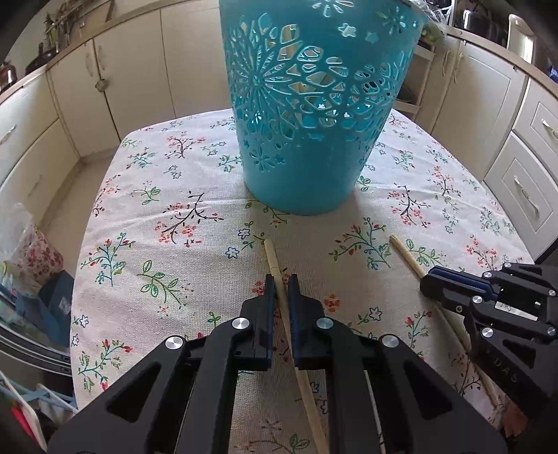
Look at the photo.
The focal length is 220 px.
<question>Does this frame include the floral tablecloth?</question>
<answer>yes</answer>
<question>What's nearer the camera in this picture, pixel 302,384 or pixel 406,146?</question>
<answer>pixel 302,384</answer>
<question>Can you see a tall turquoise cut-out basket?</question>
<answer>yes</answer>
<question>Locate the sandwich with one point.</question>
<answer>no sandwich in view</answer>
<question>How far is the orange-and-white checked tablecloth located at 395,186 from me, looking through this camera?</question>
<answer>can't see any orange-and-white checked tablecloth</answer>
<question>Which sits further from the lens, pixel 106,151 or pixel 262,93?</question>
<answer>pixel 106,151</answer>
